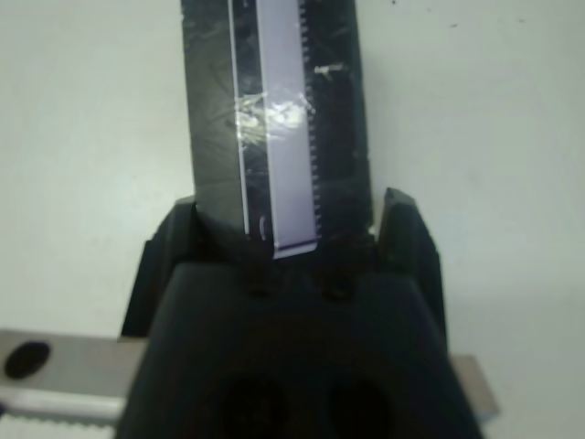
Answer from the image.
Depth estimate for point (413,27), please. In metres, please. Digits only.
0.124
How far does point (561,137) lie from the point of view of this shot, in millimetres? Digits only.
116
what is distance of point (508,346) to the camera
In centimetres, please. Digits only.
10.5
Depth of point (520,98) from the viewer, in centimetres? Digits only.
11.9
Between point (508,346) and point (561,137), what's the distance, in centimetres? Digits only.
9.4
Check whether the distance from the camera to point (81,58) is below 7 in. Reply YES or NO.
YES
